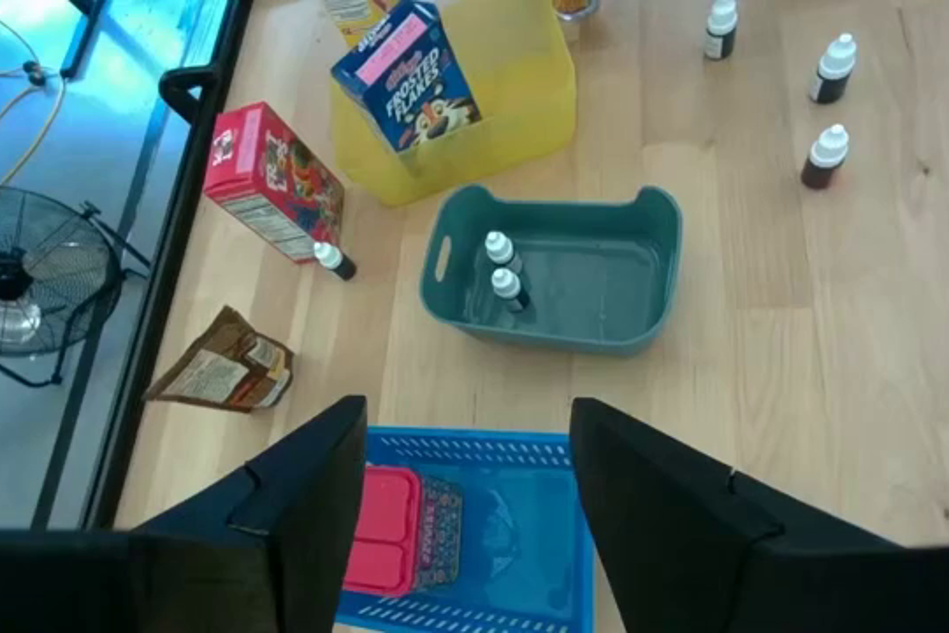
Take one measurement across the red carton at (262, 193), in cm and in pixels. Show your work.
Actual span ≈ 7.8 cm
Edges: (238, 218), (306, 150)
Apparent span = √((306 - 238)² + (218 - 150)²) = 96 px
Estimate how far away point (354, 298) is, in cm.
47.0
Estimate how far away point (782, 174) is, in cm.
37.1
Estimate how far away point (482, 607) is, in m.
0.346
